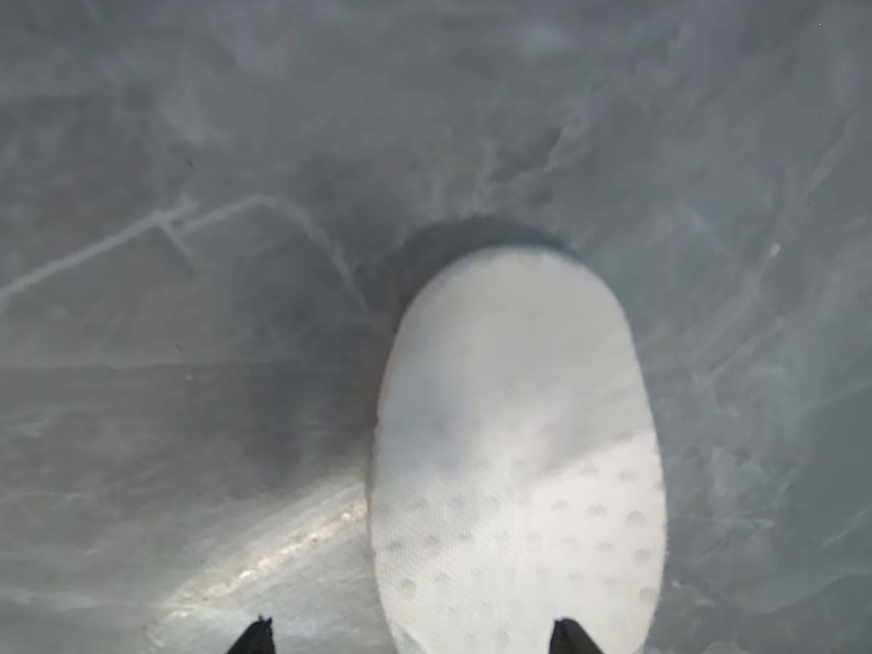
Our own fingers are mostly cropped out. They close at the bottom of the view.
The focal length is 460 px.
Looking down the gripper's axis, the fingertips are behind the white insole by 3.3cm.
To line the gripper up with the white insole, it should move 2.7cm right and 0.4cm up.
